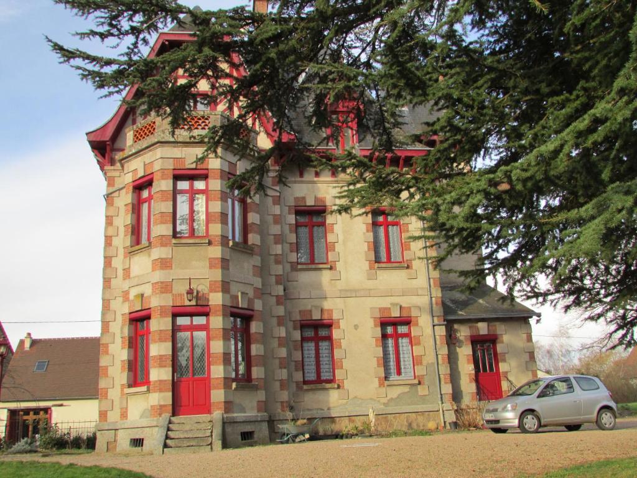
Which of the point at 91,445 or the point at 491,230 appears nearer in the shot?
the point at 491,230

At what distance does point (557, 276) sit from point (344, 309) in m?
11.8

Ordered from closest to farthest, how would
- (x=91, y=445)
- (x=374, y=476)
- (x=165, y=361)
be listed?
1. (x=374, y=476)
2. (x=165, y=361)
3. (x=91, y=445)

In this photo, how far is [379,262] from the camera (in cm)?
1906

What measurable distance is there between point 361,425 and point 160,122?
30.7ft

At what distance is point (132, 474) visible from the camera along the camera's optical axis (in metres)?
9.07

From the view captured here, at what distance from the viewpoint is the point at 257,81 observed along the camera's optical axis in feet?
28.8

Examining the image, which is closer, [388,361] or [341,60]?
[341,60]

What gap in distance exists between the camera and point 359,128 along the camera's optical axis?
1021cm

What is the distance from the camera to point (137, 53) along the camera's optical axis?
812 centimetres

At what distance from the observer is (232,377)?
51.9 ft

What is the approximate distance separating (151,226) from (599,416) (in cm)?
1145

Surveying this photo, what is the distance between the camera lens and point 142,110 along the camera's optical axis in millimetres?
7914

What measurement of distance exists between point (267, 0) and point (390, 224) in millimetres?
11262

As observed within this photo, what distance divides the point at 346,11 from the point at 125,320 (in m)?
10.8

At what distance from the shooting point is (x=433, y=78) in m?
8.25

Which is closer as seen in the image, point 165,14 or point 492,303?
point 165,14

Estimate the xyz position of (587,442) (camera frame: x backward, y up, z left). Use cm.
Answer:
(-1102, -338, -447)

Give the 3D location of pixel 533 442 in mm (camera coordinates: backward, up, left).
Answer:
(-11250, -3457, -3647)

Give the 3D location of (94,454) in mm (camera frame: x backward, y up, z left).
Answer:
(-14930, -4840, 5036)

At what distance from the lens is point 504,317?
19297mm

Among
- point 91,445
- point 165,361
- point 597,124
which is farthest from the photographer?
point 91,445

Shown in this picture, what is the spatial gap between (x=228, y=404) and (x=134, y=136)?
7.41 m
